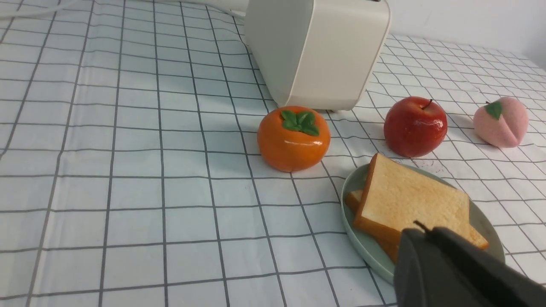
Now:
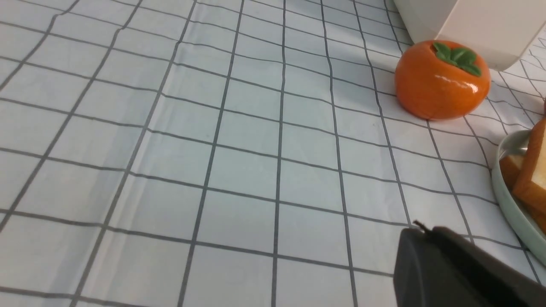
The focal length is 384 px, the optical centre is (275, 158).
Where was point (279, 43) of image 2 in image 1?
[156, 128]
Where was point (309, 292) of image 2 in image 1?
out of view
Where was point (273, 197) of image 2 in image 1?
[161, 282]
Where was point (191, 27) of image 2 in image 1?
[70, 133]
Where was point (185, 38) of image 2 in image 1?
[66, 146]
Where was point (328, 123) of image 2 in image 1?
[206, 198]
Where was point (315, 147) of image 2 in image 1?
[196, 224]
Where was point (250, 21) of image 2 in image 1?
[127, 112]
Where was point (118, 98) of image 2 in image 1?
[10, 227]
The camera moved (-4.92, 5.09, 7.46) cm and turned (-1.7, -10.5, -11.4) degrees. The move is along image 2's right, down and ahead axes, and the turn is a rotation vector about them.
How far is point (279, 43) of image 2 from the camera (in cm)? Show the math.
Match in image 1: (156, 128)
Lens distortion: small
Without the rotation = (156, 128) rotated by (1.7, 10.5, 11.4) degrees = (238, 103)
Parallax in y = 103 - 43 = 60 px
Pixels from centre = 103 - 158 = -55 px
Depth = (focal length × move down - pixels from centre × move ahead) / parallax = (384 × 5.09 - (-55) × 7.46) / 60 = (1954.56 - (-410.3)) / 60 = 2364.86 / 60 = 39.4 cm
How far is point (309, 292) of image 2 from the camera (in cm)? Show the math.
Match in image 1: out of view, so can't triangulate
Depth by eye ≈ 21.5 cm
